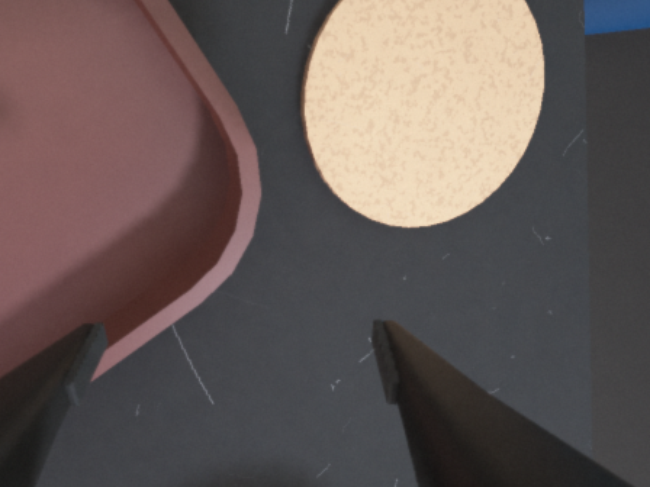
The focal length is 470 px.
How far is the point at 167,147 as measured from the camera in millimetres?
133

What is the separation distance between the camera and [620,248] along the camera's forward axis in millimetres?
540

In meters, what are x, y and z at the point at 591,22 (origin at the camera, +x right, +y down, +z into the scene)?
(0.160, -0.136, 0.303)

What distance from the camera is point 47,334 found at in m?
0.138

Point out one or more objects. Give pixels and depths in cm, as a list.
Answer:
- coaster (422,89): 15.5 cm

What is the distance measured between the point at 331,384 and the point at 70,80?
0.457ft

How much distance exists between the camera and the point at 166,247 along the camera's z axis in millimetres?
143

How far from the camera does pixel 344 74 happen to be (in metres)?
0.144

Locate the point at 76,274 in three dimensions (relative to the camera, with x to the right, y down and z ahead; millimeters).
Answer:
(-76, 10, 135)

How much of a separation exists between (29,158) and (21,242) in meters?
0.025

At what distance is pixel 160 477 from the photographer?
173 millimetres

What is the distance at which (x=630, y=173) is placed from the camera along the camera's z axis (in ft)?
1.627

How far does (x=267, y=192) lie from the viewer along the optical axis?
0.498 ft

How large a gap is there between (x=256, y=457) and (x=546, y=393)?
0.134 m
